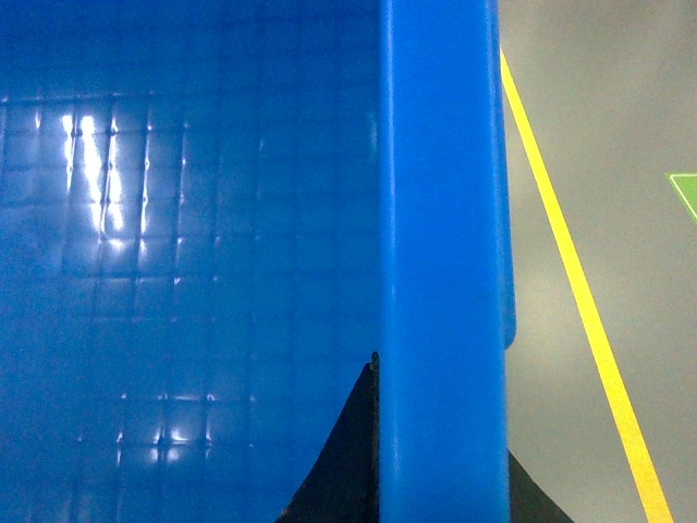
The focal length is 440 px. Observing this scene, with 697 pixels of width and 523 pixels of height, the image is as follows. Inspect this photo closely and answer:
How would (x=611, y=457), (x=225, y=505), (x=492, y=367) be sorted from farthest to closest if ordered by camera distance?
(x=611, y=457), (x=225, y=505), (x=492, y=367)

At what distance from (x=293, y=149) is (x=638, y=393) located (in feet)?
4.21

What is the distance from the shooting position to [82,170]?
24.3 cm

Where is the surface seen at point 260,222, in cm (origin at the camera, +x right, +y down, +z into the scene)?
(-4.8, -2.5, 22.2)

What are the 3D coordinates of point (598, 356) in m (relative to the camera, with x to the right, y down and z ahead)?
(0.674, 0.239, 1.208)

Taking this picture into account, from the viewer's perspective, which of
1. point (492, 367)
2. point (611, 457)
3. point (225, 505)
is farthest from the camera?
point (611, 457)

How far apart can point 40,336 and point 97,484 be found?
82mm

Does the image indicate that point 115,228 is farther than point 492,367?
Yes

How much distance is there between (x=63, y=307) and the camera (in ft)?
0.76

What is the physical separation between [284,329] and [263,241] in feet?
0.15

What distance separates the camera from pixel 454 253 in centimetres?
6.3

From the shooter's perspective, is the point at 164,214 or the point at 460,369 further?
the point at 164,214

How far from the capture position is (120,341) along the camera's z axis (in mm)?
224

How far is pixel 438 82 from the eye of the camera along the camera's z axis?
0.07 meters

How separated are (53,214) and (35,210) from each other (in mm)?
13

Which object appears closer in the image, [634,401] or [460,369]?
[460,369]

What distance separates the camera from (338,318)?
21.6 cm

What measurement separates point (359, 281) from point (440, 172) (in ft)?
0.53

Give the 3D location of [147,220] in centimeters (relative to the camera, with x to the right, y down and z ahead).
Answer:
(-11.1, -2.7, 23.2)

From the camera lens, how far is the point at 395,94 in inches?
2.66

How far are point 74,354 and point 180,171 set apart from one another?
11.0cm

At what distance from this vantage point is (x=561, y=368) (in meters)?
1.20

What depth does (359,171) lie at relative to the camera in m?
0.23
